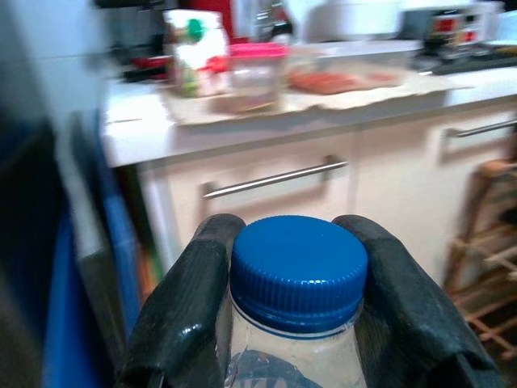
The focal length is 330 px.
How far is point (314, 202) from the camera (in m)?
0.502
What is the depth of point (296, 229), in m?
0.081
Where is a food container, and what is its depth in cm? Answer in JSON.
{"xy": [257, 62], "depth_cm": 32.7}
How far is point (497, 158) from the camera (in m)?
0.666
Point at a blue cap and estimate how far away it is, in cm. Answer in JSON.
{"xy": [299, 272], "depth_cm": 6.4}
